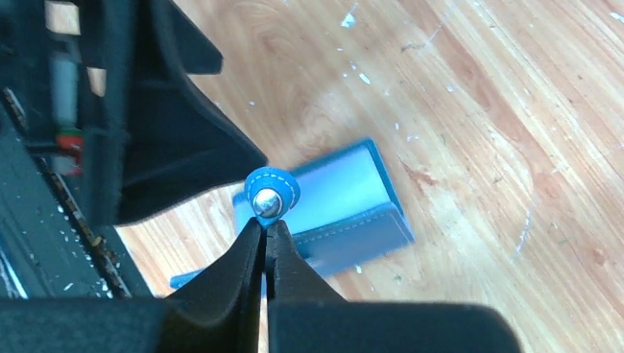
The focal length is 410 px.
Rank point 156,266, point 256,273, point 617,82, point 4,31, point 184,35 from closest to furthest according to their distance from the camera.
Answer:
point 256,273
point 4,31
point 184,35
point 617,82
point 156,266

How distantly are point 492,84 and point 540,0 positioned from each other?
0.059m

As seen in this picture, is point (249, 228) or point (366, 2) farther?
point (366, 2)

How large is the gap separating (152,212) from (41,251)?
0.691 ft

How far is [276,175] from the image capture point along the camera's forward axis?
13.6cm

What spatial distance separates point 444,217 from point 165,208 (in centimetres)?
17.6

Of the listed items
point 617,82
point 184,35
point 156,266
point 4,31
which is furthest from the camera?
point 156,266

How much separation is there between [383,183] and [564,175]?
114 millimetres

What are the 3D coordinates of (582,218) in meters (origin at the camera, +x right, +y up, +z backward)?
(0.161, -0.025, -0.256)

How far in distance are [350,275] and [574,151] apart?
157 millimetres

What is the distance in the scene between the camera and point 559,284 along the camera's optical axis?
0.843 feet

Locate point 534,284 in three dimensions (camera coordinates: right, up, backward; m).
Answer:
(0.135, -0.066, -0.259)

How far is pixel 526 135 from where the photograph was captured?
26.2 centimetres

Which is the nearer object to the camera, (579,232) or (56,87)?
(56,87)

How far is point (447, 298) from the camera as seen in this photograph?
266 mm

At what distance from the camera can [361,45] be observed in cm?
27.9

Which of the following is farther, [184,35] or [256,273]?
[184,35]

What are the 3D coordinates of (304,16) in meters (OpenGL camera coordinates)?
(-0.005, 0.110, -0.285)

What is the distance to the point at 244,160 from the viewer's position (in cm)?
18.6

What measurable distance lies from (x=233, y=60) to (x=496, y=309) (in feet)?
0.783

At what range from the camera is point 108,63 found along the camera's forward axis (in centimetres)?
11.0

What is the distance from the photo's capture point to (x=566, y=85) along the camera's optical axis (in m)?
0.260

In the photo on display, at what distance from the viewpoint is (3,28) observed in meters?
0.125
